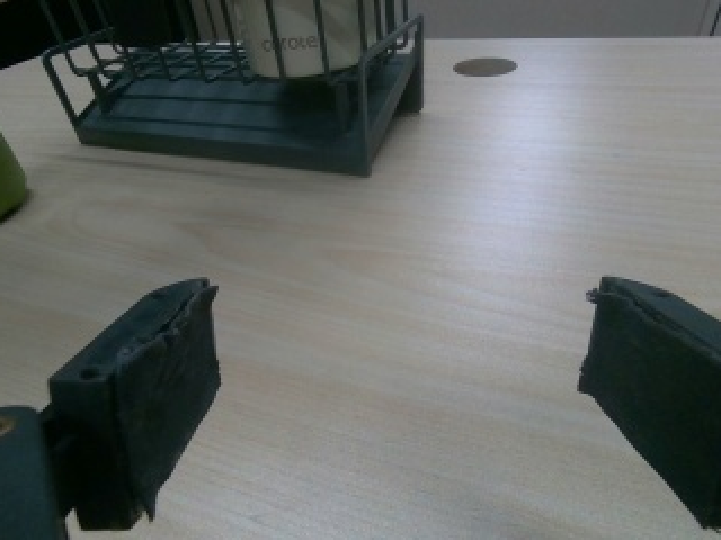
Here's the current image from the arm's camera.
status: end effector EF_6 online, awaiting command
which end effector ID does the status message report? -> The status message reports end effector EF_6.
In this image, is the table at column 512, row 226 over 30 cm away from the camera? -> No
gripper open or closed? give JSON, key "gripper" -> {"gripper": "open"}
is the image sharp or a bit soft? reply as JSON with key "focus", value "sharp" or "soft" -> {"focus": "soft"}
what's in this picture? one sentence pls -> A light wood-grain tabletop with a dark wire rack holding a pale item at the back, part of a green object at the left edge, and two dark gripper fingers in the foreground.
